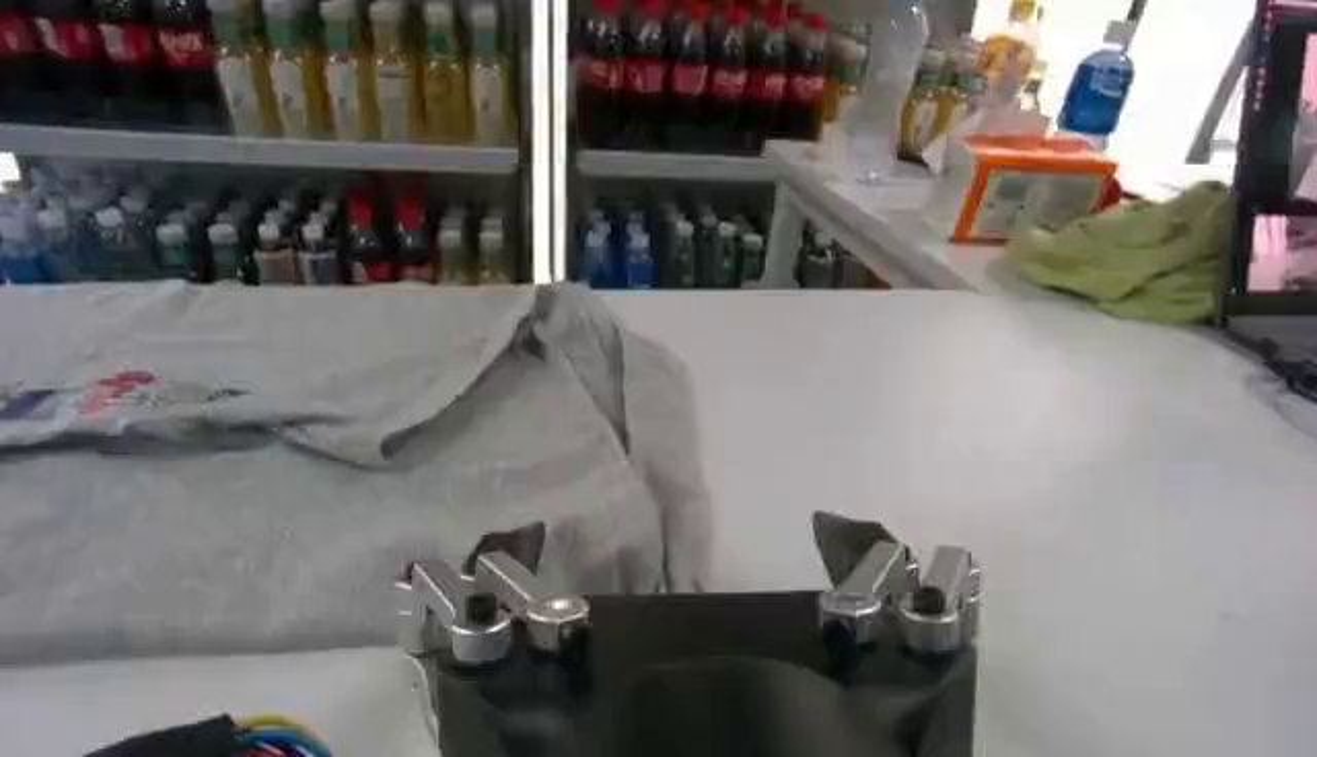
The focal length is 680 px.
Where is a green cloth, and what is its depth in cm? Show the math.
Location: (1122, 247)
Opposite edges: (1111, 208), (1139, 319)
Apparent size = sqrt((1139 - 1111)^2 + (319 - 208)^2) = 114 px
Physical size ≈ 9.5 cm
Distance from the camera = focal length * physical size / apparent size = 680 * 9.5 / 114 = 56.7 cm
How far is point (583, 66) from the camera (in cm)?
107.5
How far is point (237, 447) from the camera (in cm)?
29.7
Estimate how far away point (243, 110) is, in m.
1.021
